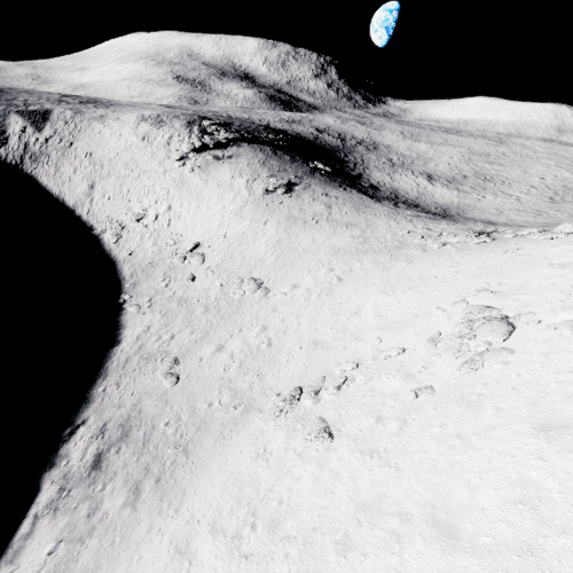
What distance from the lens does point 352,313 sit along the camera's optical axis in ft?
74.8

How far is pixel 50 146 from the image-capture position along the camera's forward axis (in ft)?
162

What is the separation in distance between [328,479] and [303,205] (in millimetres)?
35593

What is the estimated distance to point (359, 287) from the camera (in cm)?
2599

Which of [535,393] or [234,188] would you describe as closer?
[535,393]

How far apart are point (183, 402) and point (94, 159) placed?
1592 inches

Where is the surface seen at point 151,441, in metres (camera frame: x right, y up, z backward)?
(-6.52, -7.62, -18.13)

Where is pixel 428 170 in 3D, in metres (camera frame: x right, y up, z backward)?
(26.28, 21.39, -67.08)

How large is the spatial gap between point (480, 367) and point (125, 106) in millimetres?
79364

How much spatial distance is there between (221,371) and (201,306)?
10.2m

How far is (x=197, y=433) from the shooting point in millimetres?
17613

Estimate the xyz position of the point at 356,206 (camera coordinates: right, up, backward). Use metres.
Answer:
(8.32, 9.21, -42.80)

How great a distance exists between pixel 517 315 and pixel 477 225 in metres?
23.7

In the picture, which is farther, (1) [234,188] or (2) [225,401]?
(1) [234,188]

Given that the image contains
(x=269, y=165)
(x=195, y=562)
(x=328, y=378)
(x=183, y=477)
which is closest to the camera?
(x=195, y=562)

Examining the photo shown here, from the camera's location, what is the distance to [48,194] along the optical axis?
4606cm

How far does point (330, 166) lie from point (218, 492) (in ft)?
171

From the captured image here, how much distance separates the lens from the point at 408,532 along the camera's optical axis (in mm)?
7881

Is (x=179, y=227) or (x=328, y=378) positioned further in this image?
(x=179, y=227)

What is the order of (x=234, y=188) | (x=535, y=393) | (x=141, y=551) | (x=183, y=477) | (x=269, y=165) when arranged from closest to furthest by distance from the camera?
(x=535, y=393)
(x=141, y=551)
(x=183, y=477)
(x=234, y=188)
(x=269, y=165)

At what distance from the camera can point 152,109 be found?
7246cm

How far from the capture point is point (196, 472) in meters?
14.8

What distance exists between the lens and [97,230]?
43426mm
